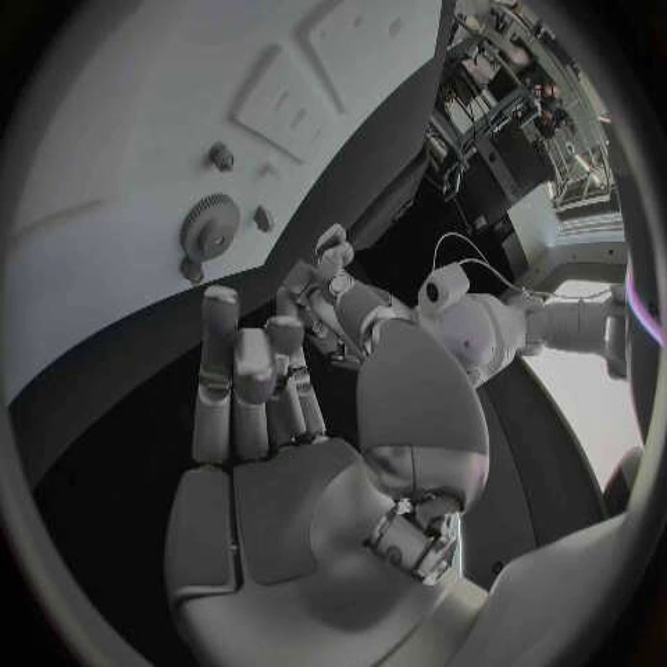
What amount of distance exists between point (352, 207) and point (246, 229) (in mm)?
364

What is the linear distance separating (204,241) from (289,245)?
246 mm

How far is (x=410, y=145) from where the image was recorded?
366 mm

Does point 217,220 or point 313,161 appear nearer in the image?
point 217,220

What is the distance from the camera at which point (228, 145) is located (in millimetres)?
100

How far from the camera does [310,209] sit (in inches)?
12.02

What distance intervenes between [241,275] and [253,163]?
186mm

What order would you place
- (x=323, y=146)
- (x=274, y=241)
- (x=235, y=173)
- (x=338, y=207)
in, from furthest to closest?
(x=338, y=207), (x=274, y=241), (x=323, y=146), (x=235, y=173)

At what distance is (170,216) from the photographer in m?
0.10

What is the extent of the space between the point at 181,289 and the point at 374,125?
0.32m

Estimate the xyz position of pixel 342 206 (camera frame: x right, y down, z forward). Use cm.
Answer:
(3.5, -24.3, 41.3)

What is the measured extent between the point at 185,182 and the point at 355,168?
0.30 meters

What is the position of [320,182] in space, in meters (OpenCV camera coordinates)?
(-0.012, -0.185, 0.254)

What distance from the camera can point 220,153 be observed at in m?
0.09

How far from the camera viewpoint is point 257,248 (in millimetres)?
258

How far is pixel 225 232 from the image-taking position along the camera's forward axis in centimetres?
15.0

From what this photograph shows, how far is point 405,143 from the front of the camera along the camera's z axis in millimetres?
339

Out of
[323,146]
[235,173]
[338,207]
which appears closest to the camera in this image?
[235,173]

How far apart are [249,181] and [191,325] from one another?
0.22 meters

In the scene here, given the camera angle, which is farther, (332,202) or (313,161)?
(332,202)

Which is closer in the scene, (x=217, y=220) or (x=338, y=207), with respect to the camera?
(x=217, y=220)

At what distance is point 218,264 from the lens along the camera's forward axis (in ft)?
0.68

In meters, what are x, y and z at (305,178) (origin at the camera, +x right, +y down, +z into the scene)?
(-0.030, -0.160, 0.211)
